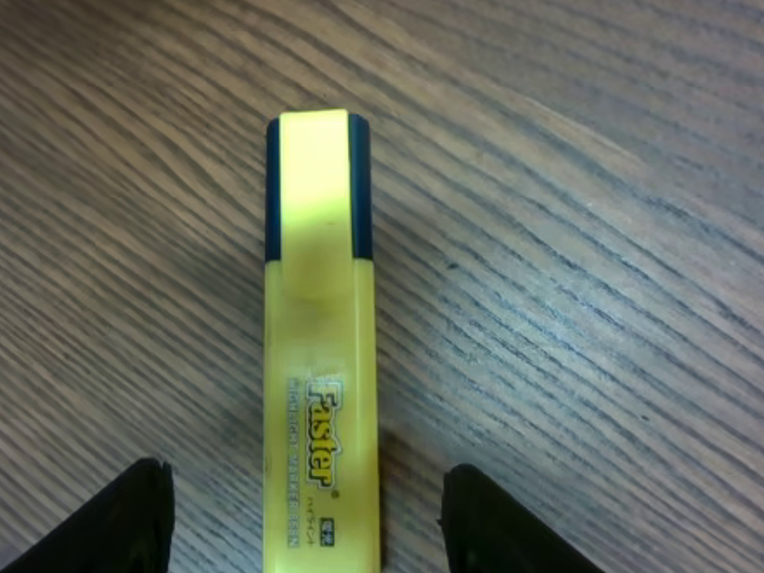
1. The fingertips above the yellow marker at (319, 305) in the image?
nope
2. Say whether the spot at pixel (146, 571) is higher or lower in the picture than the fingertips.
lower
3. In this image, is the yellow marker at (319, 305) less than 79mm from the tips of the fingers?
yep
